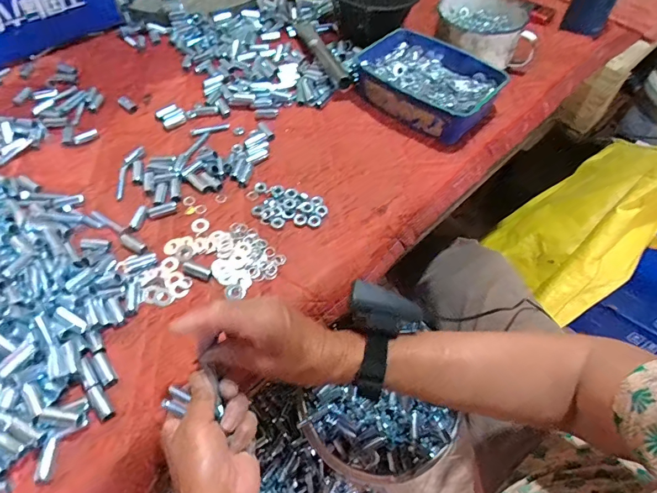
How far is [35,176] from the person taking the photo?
565mm

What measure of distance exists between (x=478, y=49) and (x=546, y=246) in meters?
0.409

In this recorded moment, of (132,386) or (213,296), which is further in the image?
(213,296)

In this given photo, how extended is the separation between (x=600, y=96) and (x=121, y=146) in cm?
86.7

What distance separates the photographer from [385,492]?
801mm

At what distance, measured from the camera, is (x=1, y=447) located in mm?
365

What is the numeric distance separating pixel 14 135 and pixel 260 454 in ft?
2.133

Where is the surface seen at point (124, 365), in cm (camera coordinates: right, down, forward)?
(-20.6, 12.0, 43.1)

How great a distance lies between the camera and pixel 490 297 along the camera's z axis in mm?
619

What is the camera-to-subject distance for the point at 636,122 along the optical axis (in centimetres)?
111.1

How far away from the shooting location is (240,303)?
0.355 metres

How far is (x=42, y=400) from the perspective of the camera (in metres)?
0.391

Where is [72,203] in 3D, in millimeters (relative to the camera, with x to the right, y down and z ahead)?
(-325, -55, 542)

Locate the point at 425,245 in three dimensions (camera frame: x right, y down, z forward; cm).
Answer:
(26.4, -0.4, 115.8)

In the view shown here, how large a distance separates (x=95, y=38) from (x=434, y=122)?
2.034 feet

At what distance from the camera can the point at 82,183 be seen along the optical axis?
567 millimetres

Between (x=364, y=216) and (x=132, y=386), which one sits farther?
(x=364, y=216)

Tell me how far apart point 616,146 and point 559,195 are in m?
0.156

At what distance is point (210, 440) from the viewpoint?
0.337m

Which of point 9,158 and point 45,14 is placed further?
point 45,14

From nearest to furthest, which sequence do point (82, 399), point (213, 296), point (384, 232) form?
point (82, 399) < point (213, 296) < point (384, 232)

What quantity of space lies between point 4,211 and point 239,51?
437 mm

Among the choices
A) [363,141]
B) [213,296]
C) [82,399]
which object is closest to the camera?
[82,399]
